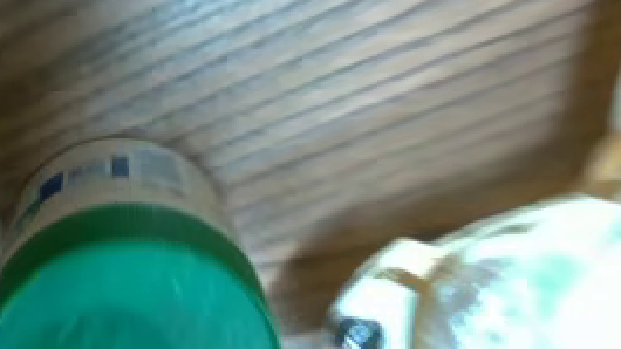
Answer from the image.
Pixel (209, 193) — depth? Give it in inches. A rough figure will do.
Roughly 8 inches.
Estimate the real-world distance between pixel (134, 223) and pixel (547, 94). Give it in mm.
Around 151 millimeters.
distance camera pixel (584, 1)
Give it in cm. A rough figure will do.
It's about 25 centimeters away.
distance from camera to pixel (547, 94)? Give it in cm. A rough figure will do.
25 centimeters or so.
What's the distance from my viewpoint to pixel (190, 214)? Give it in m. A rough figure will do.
It's roughly 0.17 meters from the lens.
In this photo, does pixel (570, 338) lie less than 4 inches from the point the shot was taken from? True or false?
false
